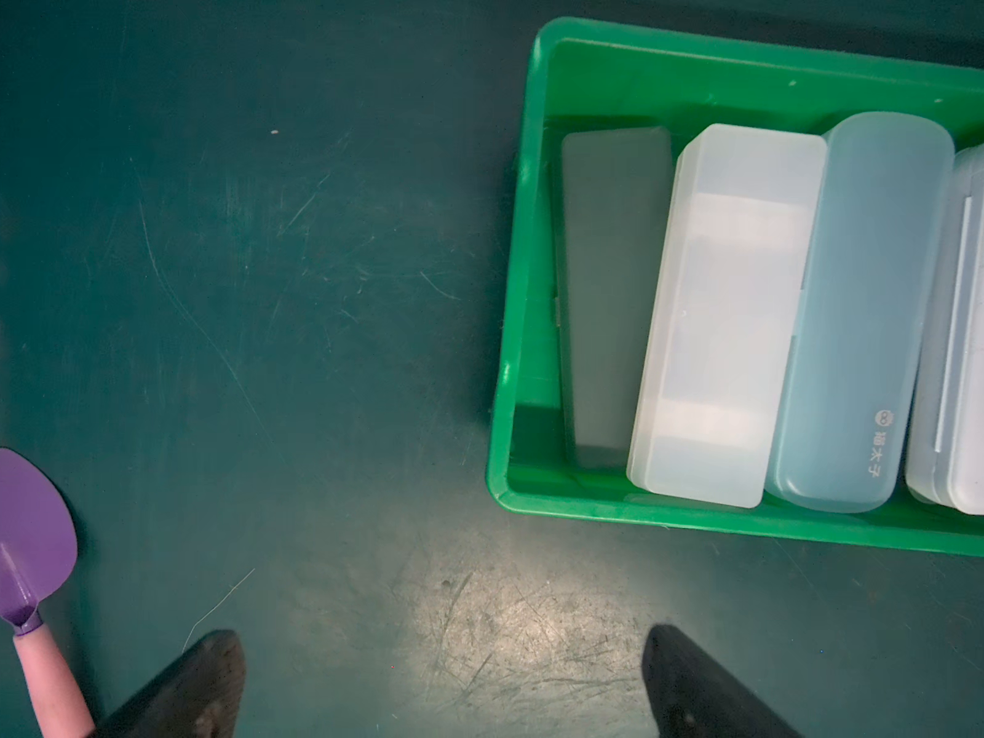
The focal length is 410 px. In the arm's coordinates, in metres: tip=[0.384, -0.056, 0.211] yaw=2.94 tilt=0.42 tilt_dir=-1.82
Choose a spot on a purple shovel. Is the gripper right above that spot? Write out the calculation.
Purple shovel: at (12, 537)
Spot straight below the gripper: (441, 448)
Error right in the image ≈ -0.286 m
Error up in the image ≈ -0.049 m
Image right, in the arm's axes = (cos(yaw), sin(yaw)) = (cos(2.94), sin(2.94)) = (-0.980, 0.200)
Image up, in the arm's axes = (-sin(yaw), cos(yaw)) = (-0.200, -0.980)
Move = error right × image right + error up × image up = -0.286 × (-0.980, 0.200) + (-0.049) × (-0.200, -0.980) = (0.290, -0.009) m
Target = tip + move = (0.384, -0.056) + (0.290, -0.009) = (0.674, -0.065) m
Length of the move = √(0.290² + (-0.009)²) = 0.290 m
Lined up (within 0.02 m)? 0.290 ≥ 0.02, so no
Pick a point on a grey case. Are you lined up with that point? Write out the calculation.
Grey case: at (604, 288)
Spot straight below the gripper: (441, 448)
Error right in the image ≈ 0.104 m
Error up in the image ≈ 0.099 m
Image right, in the arm's axes = (cos(yaw), sin(yaw)) = (cos(2.94), sin(2.94)) = (-0.980, 0.200)
Image up, in the arm's axes = (-sin(yaw), cos(yaw)) = (-0.200, -0.980)
Move = error right × image right + error up × image up = 0.104 × (-0.980, 0.200) + 0.099 × (-0.200, -0.980) = (-0.122, -0.076) m
Target = tip + move = (0.384, -0.056) + (-0.122, -0.076) = (0.262, -0.132) m
Length of the move = √((-0.122)² + (-0.076)²) = 0.144 m
Lined up (within 0.02 m)? 0.144 ≥ 0.02, so no
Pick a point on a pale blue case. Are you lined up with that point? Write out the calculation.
Pale blue case: at (860, 306)
Spot straight below the gripper: (441, 448)
Error right in the image ≈ 0.249 m
Error up in the image ≈ 0.086 m
Image right, in the arm's axes = (cos(yaw), sin(yaw)) = (cos(2.94), sin(2.94)) = (-0.980, 0.200)
Image up, in the arm's axes = (-sin(yaw), cos(yaw)) = (-0.200, -0.980)
Move = error right × image right + error up × image up = 0.249 × (-0.980, 0.200) + 0.086 × (-0.200, -0.980) = (-0.261, -0.034) m
Target = tip + move = (0.384, -0.056) + (-0.261, -0.034) = (0.123, -0.090) m
Length of the move = √((-0.261)² + (-0.034)²) = 0.263 m
Lined up (within 0.02 m)? 0.263 ≥ 0.02, so no
